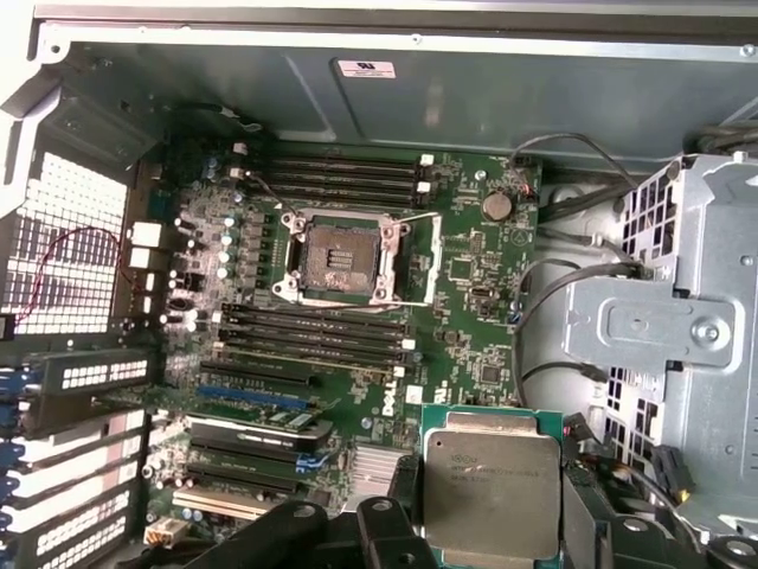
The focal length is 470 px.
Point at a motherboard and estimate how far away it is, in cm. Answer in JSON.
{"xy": [457, 255], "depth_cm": 36.1}
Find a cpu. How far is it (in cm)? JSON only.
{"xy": [492, 485], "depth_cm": 14.1}
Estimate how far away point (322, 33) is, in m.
0.225
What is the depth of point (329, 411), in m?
0.368
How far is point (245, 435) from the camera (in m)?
0.301
